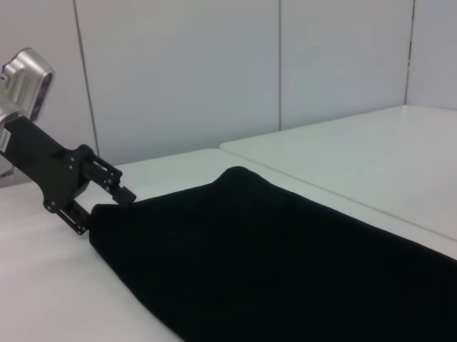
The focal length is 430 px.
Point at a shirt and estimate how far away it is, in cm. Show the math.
Pixel: (285, 264)
Edges: (99, 254), (441, 254)
Size in pixels = 441 - 99 = 342 px
True size ≈ 34.6 cm
Depth = focal length × true size / size in pixels = 430 × 34.6 / 342 = 43.5 cm
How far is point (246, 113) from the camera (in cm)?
93.8
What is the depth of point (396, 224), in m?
0.495
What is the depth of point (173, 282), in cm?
39.9
